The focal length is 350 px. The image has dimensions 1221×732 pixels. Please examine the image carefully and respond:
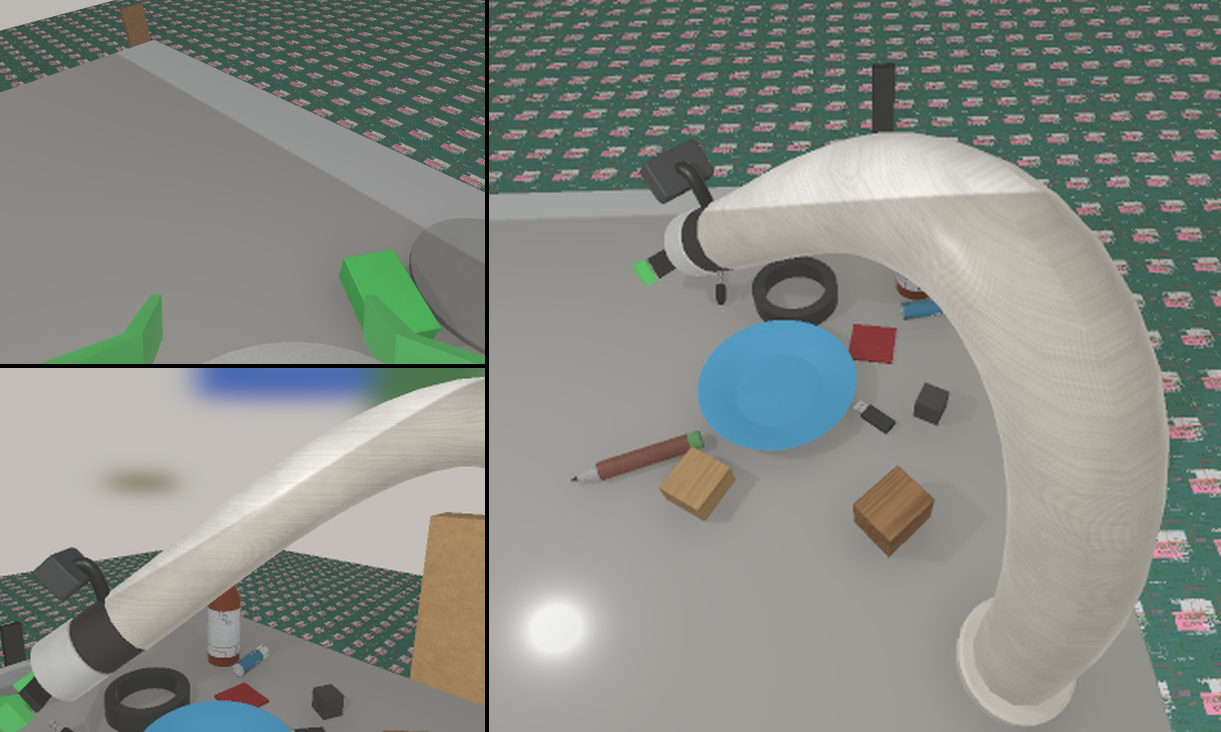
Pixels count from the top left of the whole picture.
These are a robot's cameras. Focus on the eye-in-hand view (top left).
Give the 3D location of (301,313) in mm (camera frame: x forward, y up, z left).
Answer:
(193, -72, -32)

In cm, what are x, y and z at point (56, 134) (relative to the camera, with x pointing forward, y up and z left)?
(33.9, 4.6, 17.9)

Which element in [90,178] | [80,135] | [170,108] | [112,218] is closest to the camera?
[112,218]

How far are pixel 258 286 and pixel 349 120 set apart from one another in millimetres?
1916

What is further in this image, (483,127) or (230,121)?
(483,127)

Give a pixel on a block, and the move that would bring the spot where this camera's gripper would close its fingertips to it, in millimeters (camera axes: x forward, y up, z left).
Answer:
(388,287), offset (41, -1, -66)

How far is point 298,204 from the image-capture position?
0.25 m

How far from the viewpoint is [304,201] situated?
255mm

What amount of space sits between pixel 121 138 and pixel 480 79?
257.6 centimetres

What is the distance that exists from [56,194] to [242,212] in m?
0.15

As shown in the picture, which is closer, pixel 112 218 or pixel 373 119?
pixel 112 218

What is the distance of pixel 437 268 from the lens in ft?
0.67

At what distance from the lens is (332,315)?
0.19m

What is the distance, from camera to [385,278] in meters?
0.18

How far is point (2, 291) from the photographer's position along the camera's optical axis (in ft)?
0.70

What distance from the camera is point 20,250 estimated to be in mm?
236

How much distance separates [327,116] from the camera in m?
2.02

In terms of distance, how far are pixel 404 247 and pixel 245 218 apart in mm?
103
